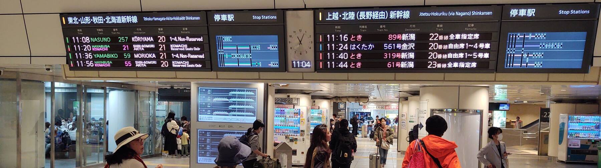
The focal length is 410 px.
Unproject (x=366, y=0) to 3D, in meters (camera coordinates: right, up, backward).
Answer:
(0.70, 0.88, -4.30)

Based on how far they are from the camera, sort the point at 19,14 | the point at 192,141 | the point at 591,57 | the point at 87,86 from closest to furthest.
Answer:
1. the point at 591,57
2. the point at 19,14
3. the point at 192,141
4. the point at 87,86

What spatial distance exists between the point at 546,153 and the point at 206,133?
16.5 metres

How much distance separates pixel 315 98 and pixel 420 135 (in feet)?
37.7

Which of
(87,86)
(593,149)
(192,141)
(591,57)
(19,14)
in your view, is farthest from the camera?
(593,149)

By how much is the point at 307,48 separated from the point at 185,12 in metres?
1.43

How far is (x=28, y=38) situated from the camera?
16.9 feet

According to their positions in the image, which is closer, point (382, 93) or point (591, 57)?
point (591, 57)

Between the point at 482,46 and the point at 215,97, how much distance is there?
5091 millimetres

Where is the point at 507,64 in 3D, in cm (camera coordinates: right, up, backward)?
(211, 20, -416)

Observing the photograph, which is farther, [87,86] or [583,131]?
[583,131]

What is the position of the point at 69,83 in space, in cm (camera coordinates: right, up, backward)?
(-563, 1, -998)

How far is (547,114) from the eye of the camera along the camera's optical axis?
57.9 ft

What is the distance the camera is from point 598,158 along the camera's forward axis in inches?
550

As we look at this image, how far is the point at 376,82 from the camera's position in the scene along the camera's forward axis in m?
4.84

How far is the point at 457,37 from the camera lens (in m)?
4.12

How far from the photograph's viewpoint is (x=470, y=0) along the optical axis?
411 centimetres

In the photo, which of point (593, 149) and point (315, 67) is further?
point (593, 149)

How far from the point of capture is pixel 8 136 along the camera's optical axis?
8.68 m

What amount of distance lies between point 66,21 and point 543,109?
18575 mm

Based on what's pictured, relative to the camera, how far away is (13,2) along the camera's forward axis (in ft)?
16.1

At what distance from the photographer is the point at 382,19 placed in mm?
4219

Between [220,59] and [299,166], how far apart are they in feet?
26.4
